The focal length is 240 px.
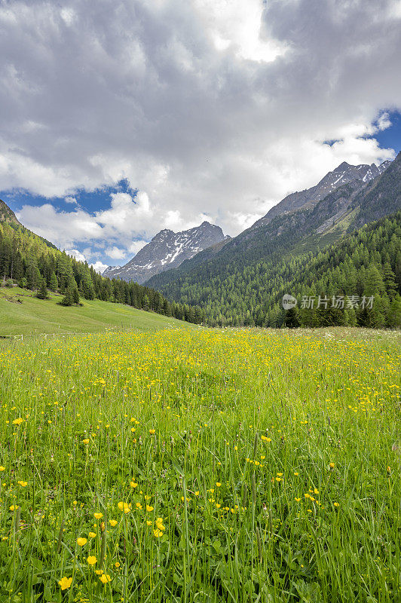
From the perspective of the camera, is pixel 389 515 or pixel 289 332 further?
pixel 289 332

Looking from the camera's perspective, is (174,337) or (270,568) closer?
(270,568)

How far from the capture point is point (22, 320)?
3450 centimetres

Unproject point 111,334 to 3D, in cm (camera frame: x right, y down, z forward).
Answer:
(-551, 204, 1513)

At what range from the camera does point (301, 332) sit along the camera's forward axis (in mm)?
17516

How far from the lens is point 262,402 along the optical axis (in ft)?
14.2

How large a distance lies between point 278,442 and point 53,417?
3.38 meters

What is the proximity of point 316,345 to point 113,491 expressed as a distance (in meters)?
10.2

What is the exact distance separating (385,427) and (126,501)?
365 cm

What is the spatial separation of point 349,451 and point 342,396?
231 cm

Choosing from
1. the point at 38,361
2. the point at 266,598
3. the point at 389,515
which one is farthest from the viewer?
the point at 38,361

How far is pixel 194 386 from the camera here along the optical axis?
17.5 ft

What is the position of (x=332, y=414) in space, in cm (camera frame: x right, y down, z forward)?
(219, 188, 403)

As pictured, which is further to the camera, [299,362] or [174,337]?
[174,337]

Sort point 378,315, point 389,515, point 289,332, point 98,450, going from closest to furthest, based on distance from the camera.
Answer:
point 389,515 → point 98,450 → point 289,332 → point 378,315

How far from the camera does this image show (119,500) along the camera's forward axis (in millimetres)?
2256

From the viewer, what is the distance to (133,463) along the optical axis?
9.20 feet

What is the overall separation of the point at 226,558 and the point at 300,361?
6479mm

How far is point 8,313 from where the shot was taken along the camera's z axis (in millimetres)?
37219

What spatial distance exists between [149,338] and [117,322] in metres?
39.6

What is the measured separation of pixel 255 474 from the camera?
108 inches

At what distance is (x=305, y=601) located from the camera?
1.55 metres

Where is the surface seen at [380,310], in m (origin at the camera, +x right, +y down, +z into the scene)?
(44.47, 2.14, 60.12)
